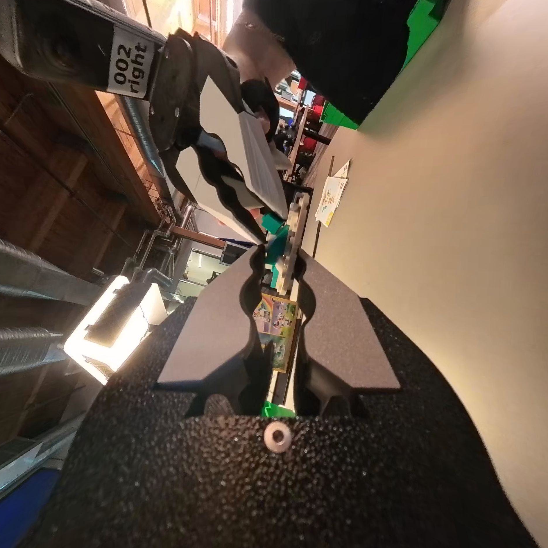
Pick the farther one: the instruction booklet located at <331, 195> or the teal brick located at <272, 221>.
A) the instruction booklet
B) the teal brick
A

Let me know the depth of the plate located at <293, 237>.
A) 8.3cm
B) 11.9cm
B

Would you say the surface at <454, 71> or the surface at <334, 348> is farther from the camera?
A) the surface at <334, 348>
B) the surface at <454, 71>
B

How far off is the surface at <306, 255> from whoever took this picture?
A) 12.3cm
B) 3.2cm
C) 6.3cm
A

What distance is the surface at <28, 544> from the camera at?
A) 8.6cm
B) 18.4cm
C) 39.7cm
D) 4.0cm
D

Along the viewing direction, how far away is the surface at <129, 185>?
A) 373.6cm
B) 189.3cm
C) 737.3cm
A

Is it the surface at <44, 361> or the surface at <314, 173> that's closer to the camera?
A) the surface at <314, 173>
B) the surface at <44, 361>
B

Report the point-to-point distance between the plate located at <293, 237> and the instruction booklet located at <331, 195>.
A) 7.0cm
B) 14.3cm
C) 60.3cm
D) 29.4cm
C

